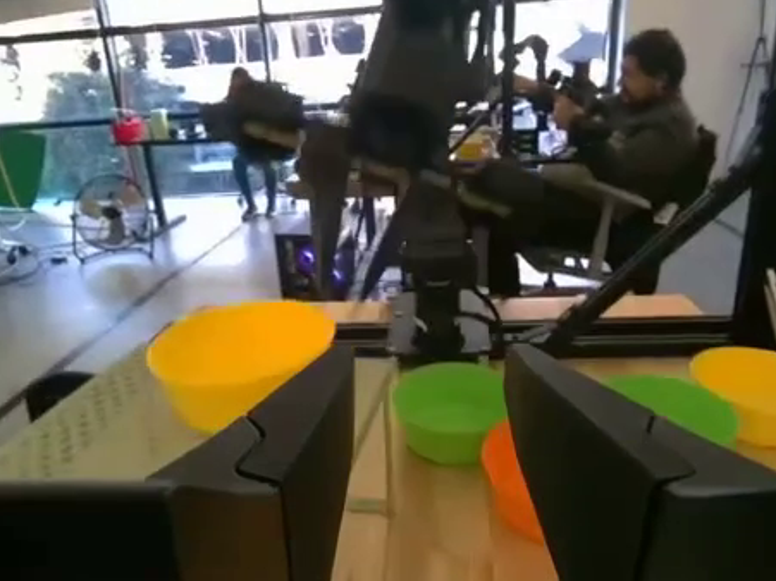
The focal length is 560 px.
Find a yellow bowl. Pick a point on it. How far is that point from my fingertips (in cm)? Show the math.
Where the fingertips would meet: at (434, 374), depth ≈ 11.0 cm
Yellow bowl: at (227, 354), depth ≈ 36.4 cm
Forward = object depth - fingertip depth = 36.4 - 11.0 = 25.4 cm
Right of the fingertips ≈ -11.1 cm
Down from the fingertips ≈ 3.2 cm
Straight-line distance = √(forward² + right² + down²) = √(25.4² + (-11.1)² + 3.2²) = 27.9 cm
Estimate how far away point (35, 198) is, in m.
4.362
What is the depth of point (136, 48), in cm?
412.5
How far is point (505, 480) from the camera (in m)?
0.441
